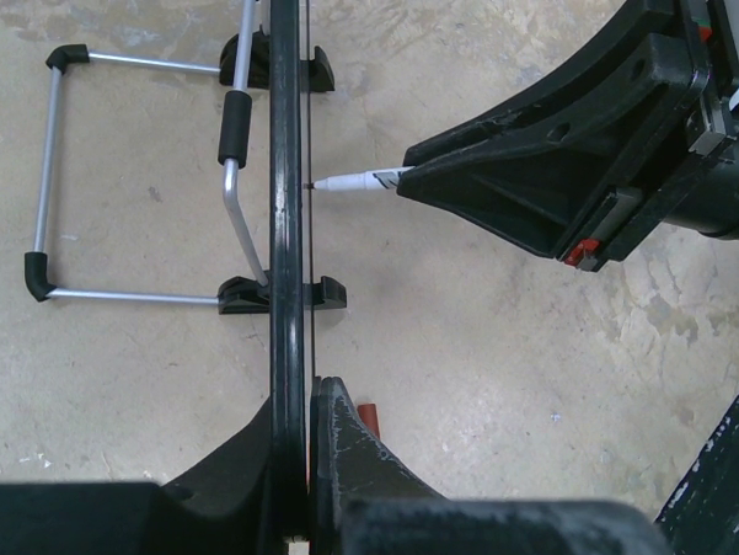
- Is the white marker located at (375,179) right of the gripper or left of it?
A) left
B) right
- B)
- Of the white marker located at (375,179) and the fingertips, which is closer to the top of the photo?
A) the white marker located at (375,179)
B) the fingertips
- A)
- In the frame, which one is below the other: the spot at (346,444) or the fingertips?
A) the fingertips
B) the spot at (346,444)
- B)
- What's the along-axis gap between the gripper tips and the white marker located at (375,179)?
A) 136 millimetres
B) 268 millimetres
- A)
